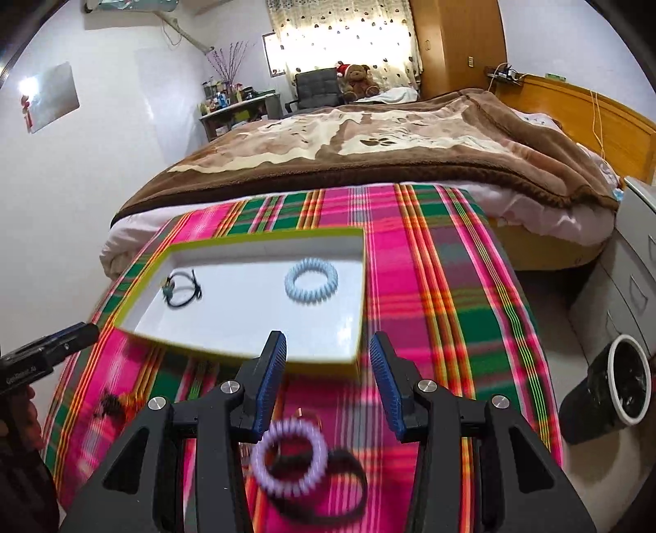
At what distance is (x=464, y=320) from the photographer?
0.19 m

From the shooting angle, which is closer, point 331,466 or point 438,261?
point 331,466

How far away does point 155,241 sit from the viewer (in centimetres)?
40.1

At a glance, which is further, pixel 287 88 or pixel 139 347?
pixel 287 88

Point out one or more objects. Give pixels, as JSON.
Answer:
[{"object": "purple spiral coil band", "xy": [289, 455]}, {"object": "black band", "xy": [349, 484]}]

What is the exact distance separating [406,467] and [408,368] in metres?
0.10

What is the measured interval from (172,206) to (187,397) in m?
0.61

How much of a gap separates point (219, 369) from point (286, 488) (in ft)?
0.41

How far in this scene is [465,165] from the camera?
0.44m

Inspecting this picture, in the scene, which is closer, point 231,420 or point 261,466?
point 231,420

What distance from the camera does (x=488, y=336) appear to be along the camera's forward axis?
6.88 inches

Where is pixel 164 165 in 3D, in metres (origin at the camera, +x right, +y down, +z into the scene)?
(-1.286, -0.877, 1.563)

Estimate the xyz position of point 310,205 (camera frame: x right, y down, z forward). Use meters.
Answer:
(-0.023, -0.107, 0.375)

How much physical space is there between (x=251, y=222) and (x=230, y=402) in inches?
13.44

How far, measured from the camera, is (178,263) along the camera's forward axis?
32.4 centimetres

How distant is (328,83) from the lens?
186.6 centimetres

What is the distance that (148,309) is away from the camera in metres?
0.27

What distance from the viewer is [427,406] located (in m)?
0.07
